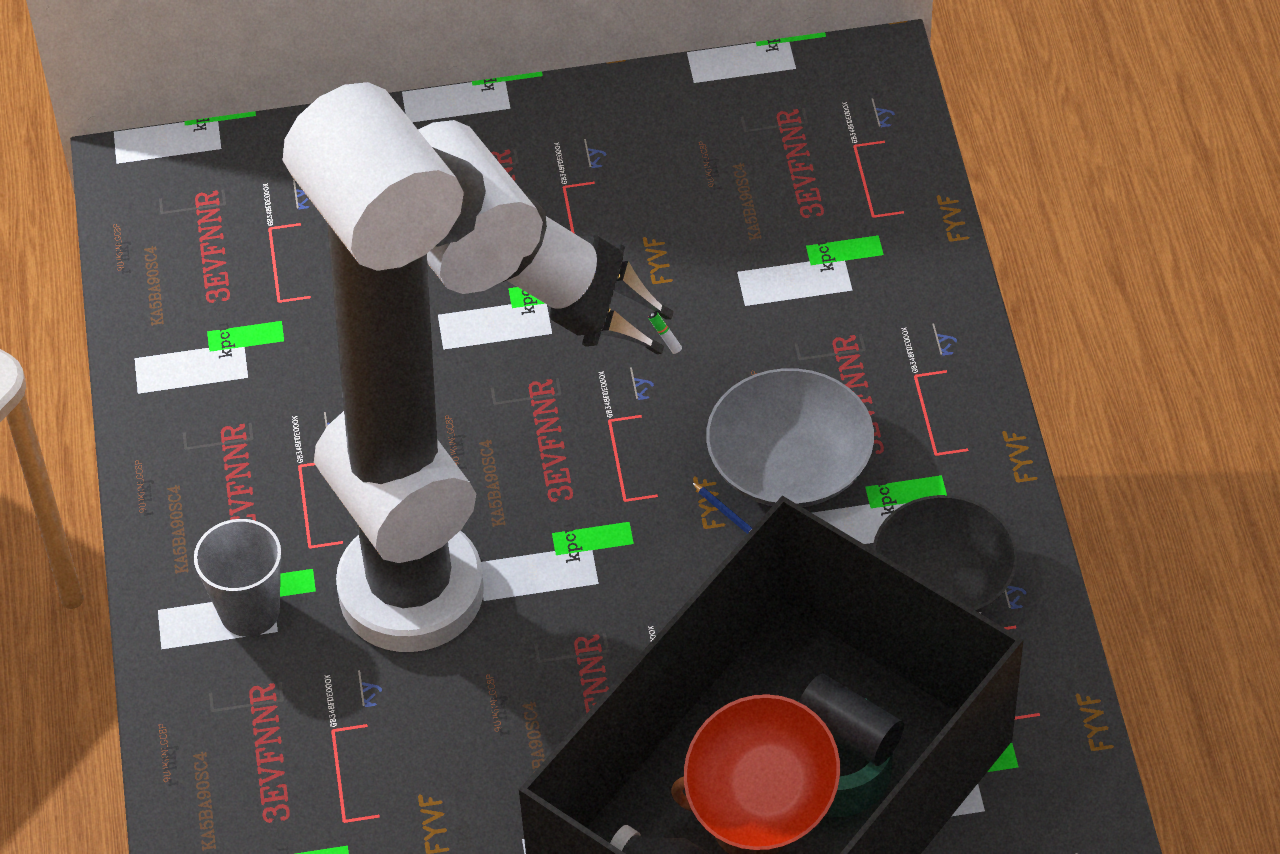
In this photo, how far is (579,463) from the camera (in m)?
3.332

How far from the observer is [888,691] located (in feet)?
10.380

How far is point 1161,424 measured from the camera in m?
4.424

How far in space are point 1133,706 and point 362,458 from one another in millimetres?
1461

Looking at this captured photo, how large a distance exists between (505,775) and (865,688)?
34.1cm

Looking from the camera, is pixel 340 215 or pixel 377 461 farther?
pixel 377 461

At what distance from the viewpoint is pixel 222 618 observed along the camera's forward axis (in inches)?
126.34

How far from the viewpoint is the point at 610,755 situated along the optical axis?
3047 mm

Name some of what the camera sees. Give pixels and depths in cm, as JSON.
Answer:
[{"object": "cup", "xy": [241, 574], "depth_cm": 323.8}, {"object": "bowl", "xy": [790, 436], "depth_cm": 333.9}]

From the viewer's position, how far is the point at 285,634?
3.224m

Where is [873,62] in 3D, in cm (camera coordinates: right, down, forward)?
(24.7, -38.5, 363.1)

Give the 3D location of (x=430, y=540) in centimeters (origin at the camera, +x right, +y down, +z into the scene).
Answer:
(-18.9, 10.2, 309.4)

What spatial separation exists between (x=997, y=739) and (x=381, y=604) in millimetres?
584

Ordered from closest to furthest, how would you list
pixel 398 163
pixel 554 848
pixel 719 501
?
pixel 398 163, pixel 554 848, pixel 719 501

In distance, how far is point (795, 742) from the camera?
3.005 metres

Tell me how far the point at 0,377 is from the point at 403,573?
964 millimetres

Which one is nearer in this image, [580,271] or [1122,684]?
[580,271]

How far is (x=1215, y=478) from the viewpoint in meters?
4.371
